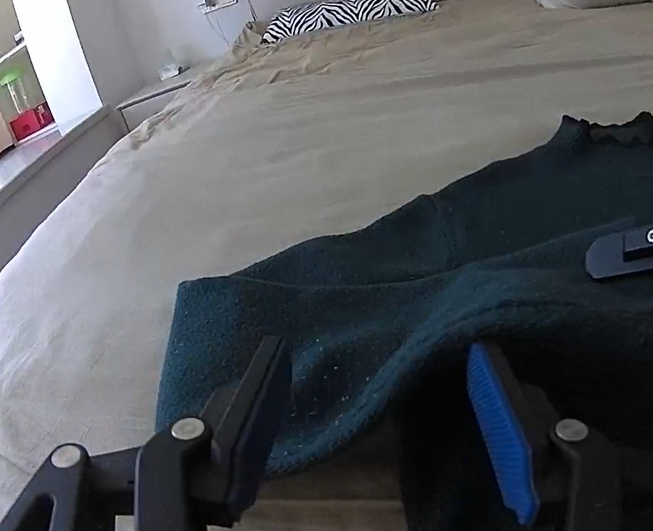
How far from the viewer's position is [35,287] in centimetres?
39.8

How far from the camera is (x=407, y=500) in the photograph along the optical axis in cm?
16.0

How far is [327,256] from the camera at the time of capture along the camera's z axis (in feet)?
0.97

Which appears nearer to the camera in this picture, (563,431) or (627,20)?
(563,431)

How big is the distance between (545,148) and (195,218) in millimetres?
334

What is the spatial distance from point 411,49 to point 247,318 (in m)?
0.79

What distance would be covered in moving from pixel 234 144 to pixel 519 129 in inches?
14.39

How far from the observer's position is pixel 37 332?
33.1 cm

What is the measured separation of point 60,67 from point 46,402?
1955 millimetres

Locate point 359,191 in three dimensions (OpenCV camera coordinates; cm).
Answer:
(2.9, -6.4, 37.7)

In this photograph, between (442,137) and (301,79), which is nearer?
(442,137)

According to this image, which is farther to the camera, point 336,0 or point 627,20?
point 336,0

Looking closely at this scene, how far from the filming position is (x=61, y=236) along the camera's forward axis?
1.588 ft

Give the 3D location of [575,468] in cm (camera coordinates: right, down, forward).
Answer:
(4.3, 3.7, 6.2)

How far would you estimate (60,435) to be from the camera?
231 millimetres

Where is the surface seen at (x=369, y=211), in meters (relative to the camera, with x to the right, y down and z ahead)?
(0.035, -0.044, 0.349)

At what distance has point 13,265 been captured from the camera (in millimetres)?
463

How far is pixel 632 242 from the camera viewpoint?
13.3 centimetres

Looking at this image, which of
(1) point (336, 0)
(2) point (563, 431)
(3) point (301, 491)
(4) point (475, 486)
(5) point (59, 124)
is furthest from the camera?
(5) point (59, 124)

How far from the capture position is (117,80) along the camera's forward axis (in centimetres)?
177.2

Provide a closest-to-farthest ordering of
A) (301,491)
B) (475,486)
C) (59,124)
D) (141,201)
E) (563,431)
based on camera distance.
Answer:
(563,431) < (475,486) < (301,491) < (141,201) < (59,124)

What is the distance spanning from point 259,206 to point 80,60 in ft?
5.82

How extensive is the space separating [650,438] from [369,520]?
123 millimetres
